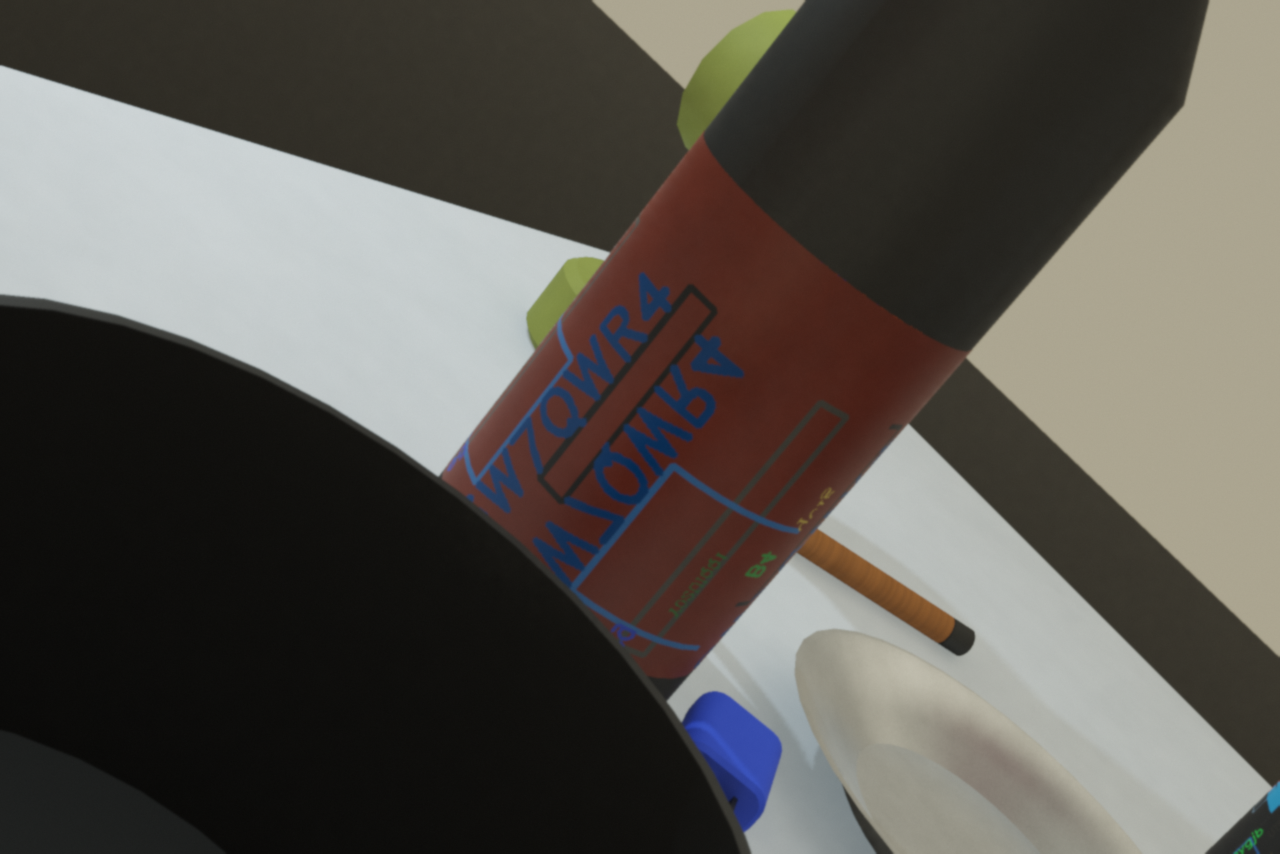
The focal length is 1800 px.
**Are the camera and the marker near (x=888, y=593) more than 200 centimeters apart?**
No

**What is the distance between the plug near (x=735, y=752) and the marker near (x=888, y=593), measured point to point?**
25.6 centimeters

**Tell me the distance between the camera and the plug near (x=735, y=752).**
51.7 centimeters

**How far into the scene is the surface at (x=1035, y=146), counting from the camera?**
40.8 centimeters

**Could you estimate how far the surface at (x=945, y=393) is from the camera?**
462.5 centimeters

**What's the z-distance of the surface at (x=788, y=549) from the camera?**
46.4 centimeters

